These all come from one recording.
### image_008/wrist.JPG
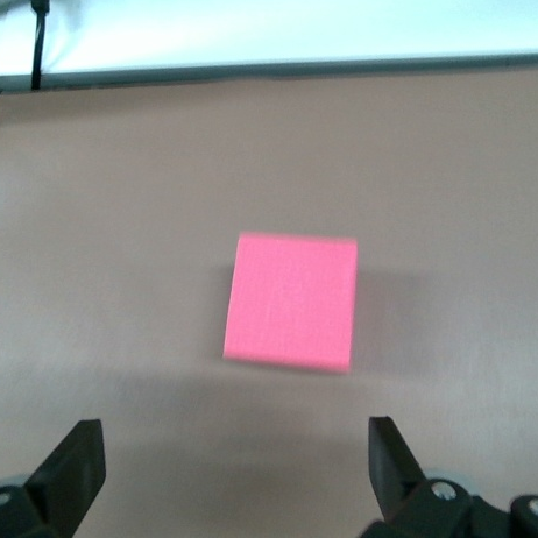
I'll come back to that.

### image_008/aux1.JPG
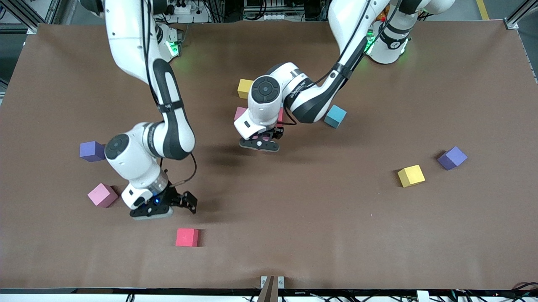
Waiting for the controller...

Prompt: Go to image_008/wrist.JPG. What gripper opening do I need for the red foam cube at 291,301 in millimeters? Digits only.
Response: 60

